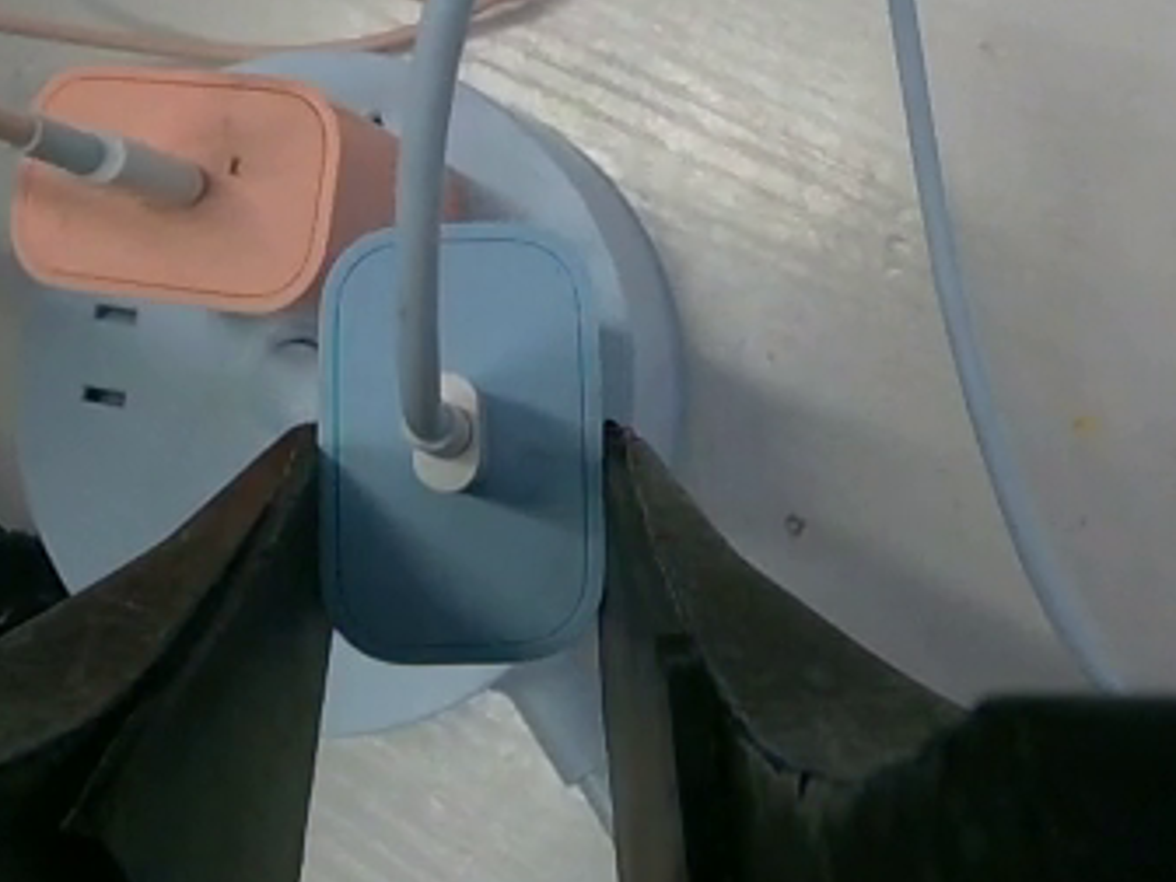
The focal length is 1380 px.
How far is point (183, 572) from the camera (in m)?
0.101
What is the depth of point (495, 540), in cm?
13.0
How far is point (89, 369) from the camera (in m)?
0.209
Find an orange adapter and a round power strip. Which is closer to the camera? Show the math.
Orange adapter: at (295, 166), depth ≈ 15.2 cm
Round power strip: at (148, 400), depth ≈ 20.5 cm
Comparison: 15.2 < 20.5
Closer to the camera: orange adapter
